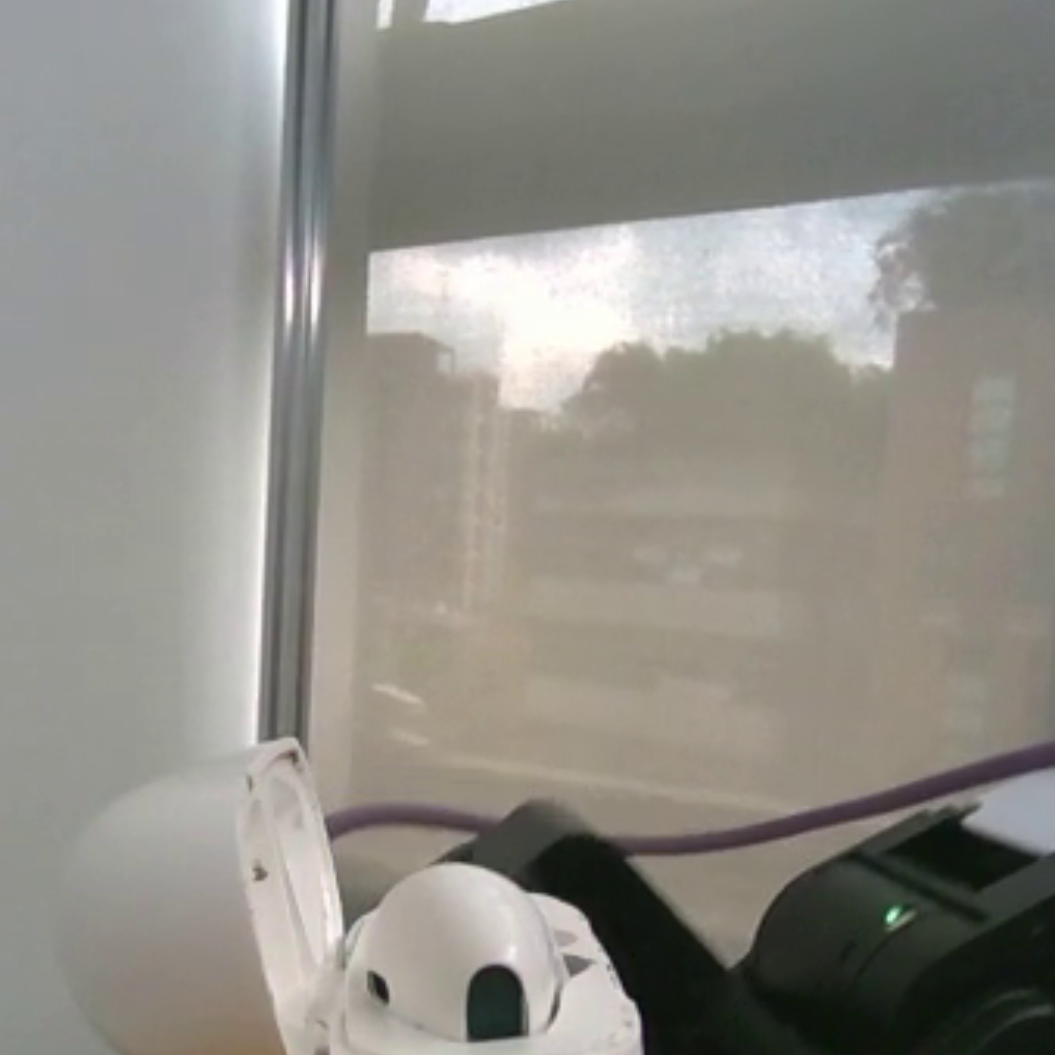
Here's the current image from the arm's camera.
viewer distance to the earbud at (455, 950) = 3 inches.
